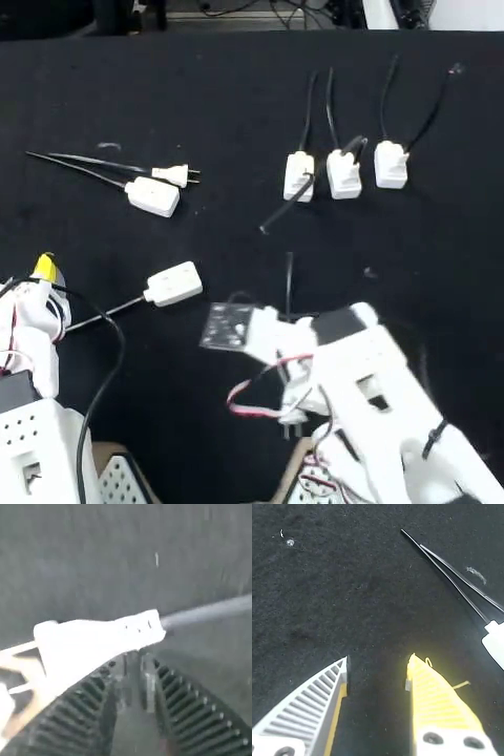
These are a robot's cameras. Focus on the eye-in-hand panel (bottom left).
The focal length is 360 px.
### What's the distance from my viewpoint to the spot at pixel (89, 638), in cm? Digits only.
12.3

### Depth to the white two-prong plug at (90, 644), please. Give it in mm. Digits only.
124

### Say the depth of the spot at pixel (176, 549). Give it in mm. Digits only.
105

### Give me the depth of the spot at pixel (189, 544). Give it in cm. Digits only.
10.4

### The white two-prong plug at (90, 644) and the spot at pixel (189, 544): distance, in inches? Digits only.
1.8

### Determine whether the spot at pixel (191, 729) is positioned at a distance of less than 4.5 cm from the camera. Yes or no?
No

